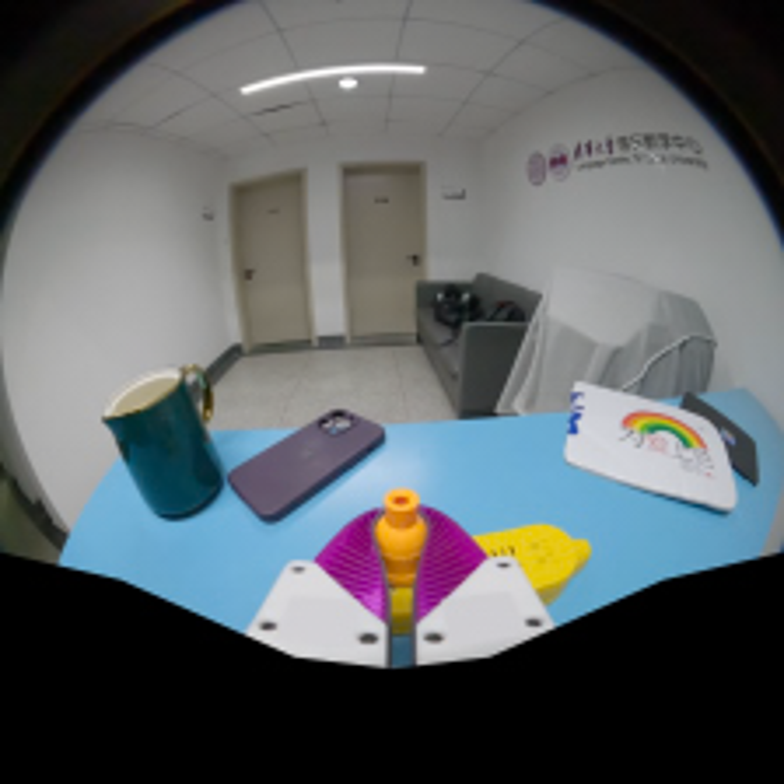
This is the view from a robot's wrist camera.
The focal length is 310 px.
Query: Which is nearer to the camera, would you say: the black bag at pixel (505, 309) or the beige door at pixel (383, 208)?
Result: the black bag
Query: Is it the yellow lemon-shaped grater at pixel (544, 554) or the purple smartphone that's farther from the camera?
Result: the purple smartphone
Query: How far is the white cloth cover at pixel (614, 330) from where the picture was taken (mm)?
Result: 645 millimeters
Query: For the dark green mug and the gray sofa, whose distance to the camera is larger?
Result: the gray sofa
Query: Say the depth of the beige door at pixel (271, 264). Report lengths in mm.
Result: 3133 millimeters
